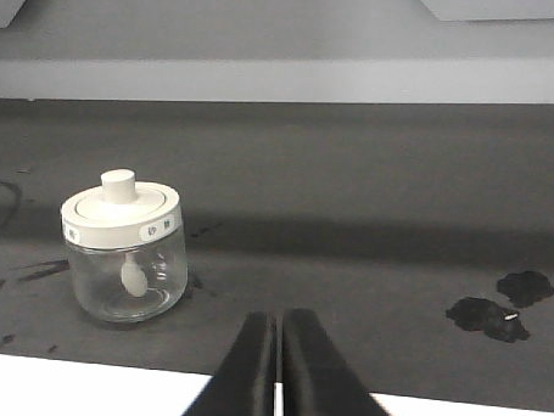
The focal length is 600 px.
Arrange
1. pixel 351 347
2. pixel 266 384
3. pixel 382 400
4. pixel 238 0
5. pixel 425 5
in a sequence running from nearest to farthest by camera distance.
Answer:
pixel 266 384
pixel 382 400
pixel 351 347
pixel 425 5
pixel 238 0

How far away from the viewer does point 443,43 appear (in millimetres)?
943

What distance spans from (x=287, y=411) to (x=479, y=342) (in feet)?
1.09

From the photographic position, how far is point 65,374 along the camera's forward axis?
0.35m

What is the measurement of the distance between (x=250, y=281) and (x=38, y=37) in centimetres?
80.3

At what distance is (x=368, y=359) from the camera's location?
388mm

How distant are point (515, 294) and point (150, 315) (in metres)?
0.27

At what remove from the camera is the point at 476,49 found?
94.0cm

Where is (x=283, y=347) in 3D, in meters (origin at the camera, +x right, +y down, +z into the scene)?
(0.001, 0.024, 0.105)

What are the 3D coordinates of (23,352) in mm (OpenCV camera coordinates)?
(-169, 97, 405)

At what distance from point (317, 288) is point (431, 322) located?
0.09 metres

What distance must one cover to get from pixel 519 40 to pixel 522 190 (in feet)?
1.28

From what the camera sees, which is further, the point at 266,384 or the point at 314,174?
the point at 314,174

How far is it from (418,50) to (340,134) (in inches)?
9.30

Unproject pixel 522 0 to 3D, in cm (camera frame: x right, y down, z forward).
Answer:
(35.5, -30.0, 87.3)

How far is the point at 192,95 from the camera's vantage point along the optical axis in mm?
1056

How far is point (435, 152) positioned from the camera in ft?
2.46

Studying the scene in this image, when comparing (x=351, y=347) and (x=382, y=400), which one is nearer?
(x=382, y=400)

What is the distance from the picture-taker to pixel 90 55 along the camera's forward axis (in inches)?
42.00

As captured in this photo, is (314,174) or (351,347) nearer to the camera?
(351,347)

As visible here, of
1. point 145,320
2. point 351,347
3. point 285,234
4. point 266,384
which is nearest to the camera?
point 266,384

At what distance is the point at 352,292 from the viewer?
1.513 feet

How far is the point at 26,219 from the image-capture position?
604 mm
